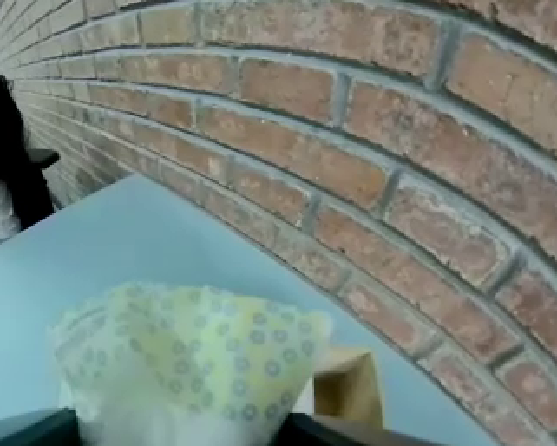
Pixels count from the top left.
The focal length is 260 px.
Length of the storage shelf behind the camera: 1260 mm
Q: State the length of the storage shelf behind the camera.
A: 1260 mm
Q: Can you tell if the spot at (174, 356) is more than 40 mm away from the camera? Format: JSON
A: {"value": true}
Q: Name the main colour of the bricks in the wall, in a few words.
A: Reddish-orange brown
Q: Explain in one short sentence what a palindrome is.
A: A palindrome is a word or phrase that reads the same forwards and backwards.
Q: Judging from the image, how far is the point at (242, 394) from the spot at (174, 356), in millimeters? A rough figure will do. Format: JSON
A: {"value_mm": 24}
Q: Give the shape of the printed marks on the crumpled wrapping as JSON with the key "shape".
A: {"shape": "ring"}
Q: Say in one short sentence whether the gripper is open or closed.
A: The gripper is open, with its two dark fingers spread apart.
